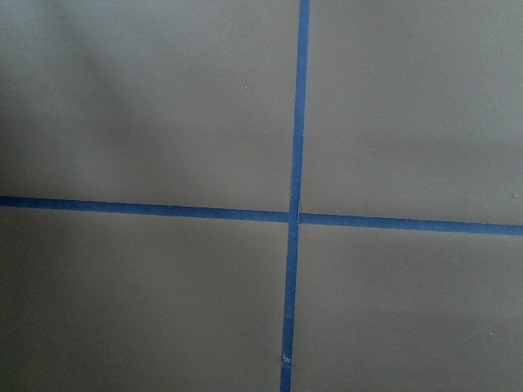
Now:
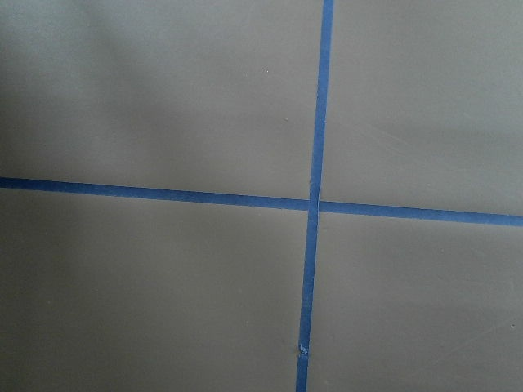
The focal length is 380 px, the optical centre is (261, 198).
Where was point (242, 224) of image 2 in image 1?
[224, 237]
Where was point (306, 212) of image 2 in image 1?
[287, 224]
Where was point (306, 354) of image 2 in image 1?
[289, 363]
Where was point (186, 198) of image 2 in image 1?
[169, 212]
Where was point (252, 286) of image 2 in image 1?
[235, 297]
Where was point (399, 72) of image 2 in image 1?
[374, 85]
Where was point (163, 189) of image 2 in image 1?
[145, 205]
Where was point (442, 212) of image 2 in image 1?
[419, 222]
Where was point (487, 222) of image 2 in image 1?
[464, 230]
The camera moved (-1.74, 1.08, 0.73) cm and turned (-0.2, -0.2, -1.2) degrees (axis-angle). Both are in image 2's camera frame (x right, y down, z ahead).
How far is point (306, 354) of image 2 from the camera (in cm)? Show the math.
In image 1: (289, 363)
Lens distortion: small
Without the rotation = (289, 363) rotated by (0.2, 0.2, 1.2) degrees = (287, 362)
Shift in x = 287 − 306 = -19 px
Pixels from centre = 287 − 261 = 26 px
Depth = (focal length × move right − pixels from centre × move ahead) / shift = (380 × (-1.74) − 26 × 0.73) / (-19) = (-661.2 − 18.98) / (-19) = -680.18 / (-19) = 35.8 cm
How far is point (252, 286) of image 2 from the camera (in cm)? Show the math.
In image 1: (235, 297)
Lens distortion: small
Without the rotation = (235, 297) rotated by (0.2, 0.2, 1.2) degrees = (234, 295)
Shift in x = 234 − 252 = -18 px
Pixels from centre = 234 − 261 = -27 px
Depth = (focal length × move right − pixels from centre × move ahead) / shift = (380 × (-1.74) − (-27) × 0.73) / (-18) = (-661.2 − (-19.71)) / (-18) = -641.49 / (-18) = 35.6 cm
